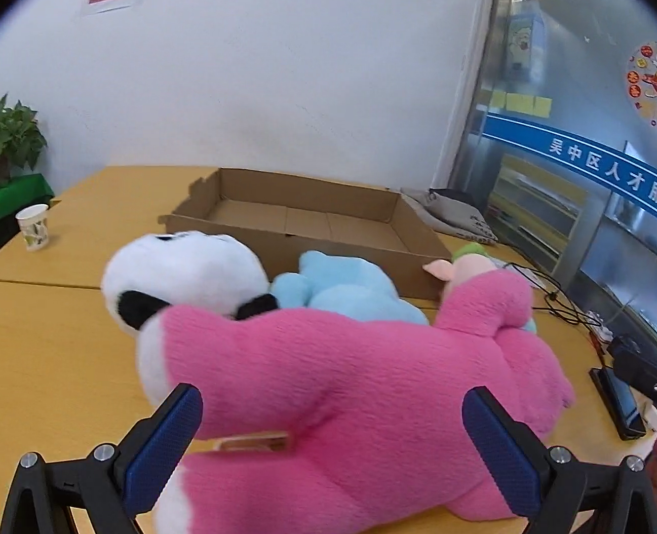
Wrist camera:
Camera distance of the big pink plush toy at (330,389)? about 15.7 cm
Work out how far the open flat cardboard box at (309,227) is from the camera's viewpoint. about 65.6 cm
Work out how far point (203,204) is from the camera's viewpoint. about 57.2 cm
Judging from the image, how far is the open flat cardboard box at (309,227) from the big pink plush toy at (330,389)? about 52.2 cm
Compute the depth of point (401,430) in camera coordinates. about 15.7 cm
